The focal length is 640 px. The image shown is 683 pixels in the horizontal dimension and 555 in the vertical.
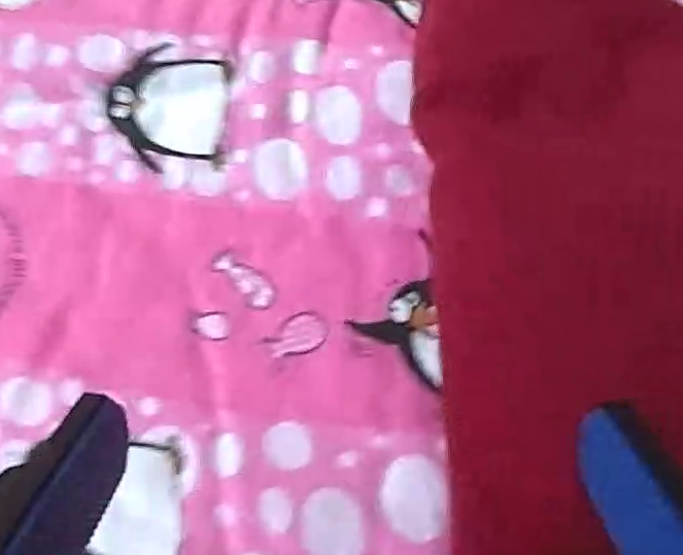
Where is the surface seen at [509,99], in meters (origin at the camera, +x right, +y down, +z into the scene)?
(0.053, -0.055, 0.187)

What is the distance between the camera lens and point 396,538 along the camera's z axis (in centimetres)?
16.0

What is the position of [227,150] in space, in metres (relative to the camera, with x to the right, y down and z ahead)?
(-0.040, -0.044, 0.216)

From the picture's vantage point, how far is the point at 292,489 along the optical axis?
0.548 feet

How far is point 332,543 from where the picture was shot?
15.9cm

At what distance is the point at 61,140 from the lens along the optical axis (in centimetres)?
21.7

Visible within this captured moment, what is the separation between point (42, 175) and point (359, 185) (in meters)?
0.117

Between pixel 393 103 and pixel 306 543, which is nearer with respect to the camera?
pixel 306 543

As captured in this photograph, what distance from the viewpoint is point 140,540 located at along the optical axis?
0.508 feet

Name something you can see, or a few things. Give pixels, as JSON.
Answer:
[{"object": "dark red garment", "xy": [667, 270]}]

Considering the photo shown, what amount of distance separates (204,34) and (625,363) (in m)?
0.190

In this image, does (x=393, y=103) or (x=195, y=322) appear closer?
(x=195, y=322)

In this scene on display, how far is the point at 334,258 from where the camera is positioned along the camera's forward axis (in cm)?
20.4

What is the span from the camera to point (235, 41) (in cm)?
22.8

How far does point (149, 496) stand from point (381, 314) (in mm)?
89

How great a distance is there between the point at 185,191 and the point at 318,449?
0.325ft

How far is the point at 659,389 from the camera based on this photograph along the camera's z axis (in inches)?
5.63

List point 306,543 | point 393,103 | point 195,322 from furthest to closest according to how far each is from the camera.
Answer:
point 393,103
point 195,322
point 306,543
